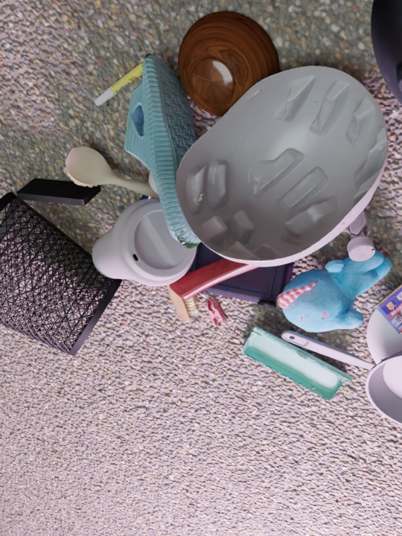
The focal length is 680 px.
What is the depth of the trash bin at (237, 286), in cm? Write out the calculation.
Edges: (191, 264), (285, 285)
Physical span parallel to the image plane ≈ 15.3 cm
Apparent span = √((285 − 191)² + (285 − 264)²) = 96 px
Distance = focal length × physical span / apparent span = 680 × 15.3 / 96 = 108.4 cm
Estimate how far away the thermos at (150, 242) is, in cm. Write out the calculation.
Edges: (95, 267), (163, 213)
Physical span parallel to the image plane ≈ 13.8 cm
Apparent span = √((163 − 95)² + (267 − 213)²) = 87 px
Distance = focal length × physical span / apparent span = 680 × 13.8 / 87 = 107.9 cm
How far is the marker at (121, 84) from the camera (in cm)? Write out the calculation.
Edges: (95, 104), (143, 65)
Physical span parallel to the image plane ≈ 9.2 cm
Apparent span = √((143 − 95)² + (104 − 65)²) = 62 px
Distance = focal length × physical span / apparent span = 680 × 9.2 / 62 = 100.9 cm
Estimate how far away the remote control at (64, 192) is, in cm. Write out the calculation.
Edges: (22, 187), (96, 195)
Physical span parallel to the image plane ≈ 12.6 cm
Apparent span = √((96 − 22)² + (195 − 187)²) = 74 px
Distance = focal length × physical span / apparent span = 680 × 12.6 / 74 = 115.8 cm
